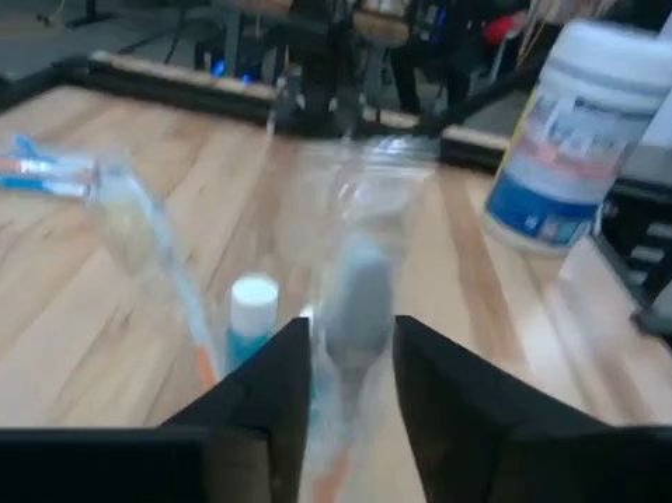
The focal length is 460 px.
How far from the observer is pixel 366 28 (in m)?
1.737

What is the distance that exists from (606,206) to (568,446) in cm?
72.5

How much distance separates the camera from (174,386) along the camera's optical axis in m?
0.275

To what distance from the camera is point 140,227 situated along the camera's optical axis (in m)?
0.396

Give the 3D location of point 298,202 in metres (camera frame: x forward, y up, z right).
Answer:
(0.491, 0.053, -0.041)

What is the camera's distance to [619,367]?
14.82 inches

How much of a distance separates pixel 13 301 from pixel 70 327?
0.156 ft

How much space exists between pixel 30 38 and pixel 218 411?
425.9 cm

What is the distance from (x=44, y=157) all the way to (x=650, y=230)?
794 millimetres

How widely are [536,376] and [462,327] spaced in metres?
0.065

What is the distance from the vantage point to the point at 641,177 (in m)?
0.701

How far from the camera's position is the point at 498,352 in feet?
1.187

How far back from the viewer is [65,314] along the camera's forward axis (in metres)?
0.300

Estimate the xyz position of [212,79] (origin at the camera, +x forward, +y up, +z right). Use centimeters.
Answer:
(77.6, 29.8, -21.4)

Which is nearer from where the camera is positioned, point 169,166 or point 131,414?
point 131,414

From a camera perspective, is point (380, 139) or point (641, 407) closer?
point (641, 407)

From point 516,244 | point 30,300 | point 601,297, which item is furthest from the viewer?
point 516,244

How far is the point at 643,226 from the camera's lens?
675 millimetres

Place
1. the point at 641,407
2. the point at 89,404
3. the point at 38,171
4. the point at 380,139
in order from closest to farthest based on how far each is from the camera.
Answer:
the point at 89,404 < the point at 641,407 < the point at 38,171 < the point at 380,139

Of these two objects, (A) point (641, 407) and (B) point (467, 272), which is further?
(B) point (467, 272)

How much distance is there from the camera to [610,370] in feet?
1.223

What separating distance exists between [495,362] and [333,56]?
0.444 metres

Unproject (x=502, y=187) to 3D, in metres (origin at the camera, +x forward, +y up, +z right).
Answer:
(0.496, 0.069, 0.178)
